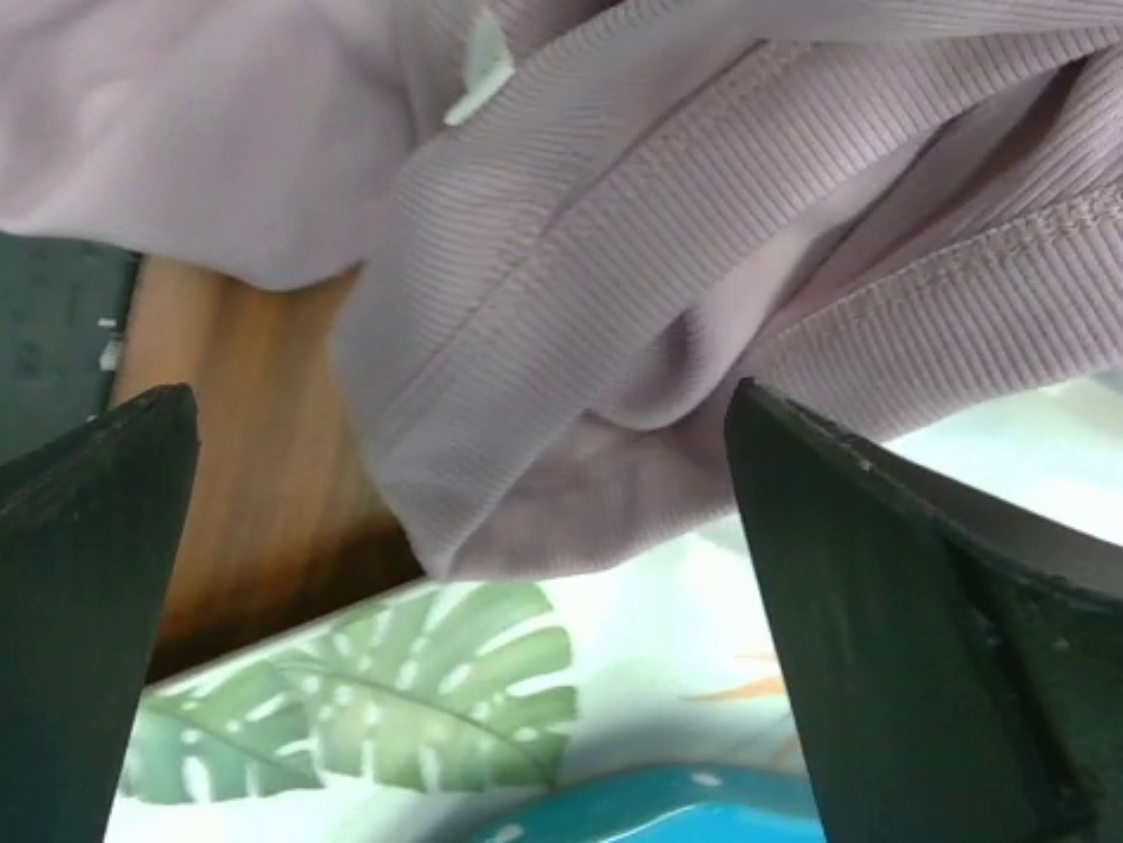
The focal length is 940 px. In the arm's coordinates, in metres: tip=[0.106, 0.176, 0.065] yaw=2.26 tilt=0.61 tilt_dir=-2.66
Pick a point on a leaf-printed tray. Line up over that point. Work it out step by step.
Leaf-printed tray: at (430, 708)
Where the gripper would land: (458, 402)
Error right in the picture ≈ -0.001 m
Error up in the picture ≈ -0.104 m
Picture right, in the arm's axes = (cos(yaw), sin(yaw)) = (cos(2.26), sin(2.26)) = (-0.636, 0.772)
Picture up, in the arm's axes = (-sin(yaw), cos(yaw)) = (-0.772, -0.636)
Move = error right × picture right + error up × picture up = -0.001 × (-0.636, 0.772) + (-0.104) × (-0.772, -0.636) = (0.081, 0.065) m
Goal = tip + move = (0.106, 0.176) + (0.081, 0.065) = (0.187, 0.241) m
Length of the move = √(0.081² + 0.065²) = 0.104 m
Lined up before moving (within 0.02 m)? 0.104 ≥ 0.02, so no
